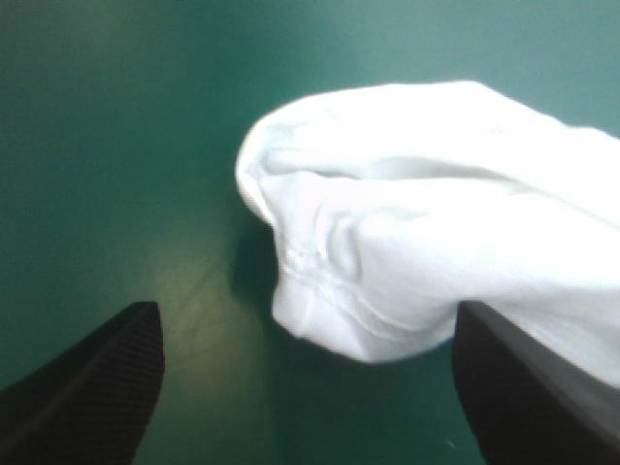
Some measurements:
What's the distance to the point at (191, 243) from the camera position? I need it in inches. 6.3
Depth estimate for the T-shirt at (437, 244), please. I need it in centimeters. 11.6
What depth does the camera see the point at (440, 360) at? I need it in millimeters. 155
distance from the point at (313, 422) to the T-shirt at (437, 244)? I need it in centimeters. 8.0
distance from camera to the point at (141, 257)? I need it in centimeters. 16.2
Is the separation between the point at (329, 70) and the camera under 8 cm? No
